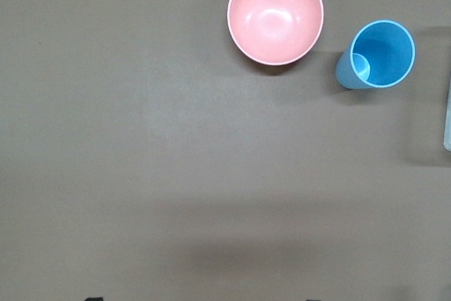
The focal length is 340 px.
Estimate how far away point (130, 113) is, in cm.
53.9
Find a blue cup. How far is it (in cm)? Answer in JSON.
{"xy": [378, 60], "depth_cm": 50.2}
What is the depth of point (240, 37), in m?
0.501
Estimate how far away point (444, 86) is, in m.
0.537
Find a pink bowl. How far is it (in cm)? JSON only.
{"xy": [276, 9], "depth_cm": 50.8}
